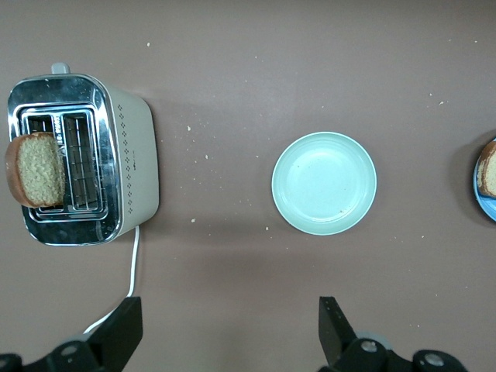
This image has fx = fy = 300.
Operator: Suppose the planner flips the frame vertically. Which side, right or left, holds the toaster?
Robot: Left.
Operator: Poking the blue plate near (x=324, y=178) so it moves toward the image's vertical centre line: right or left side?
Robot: Right.
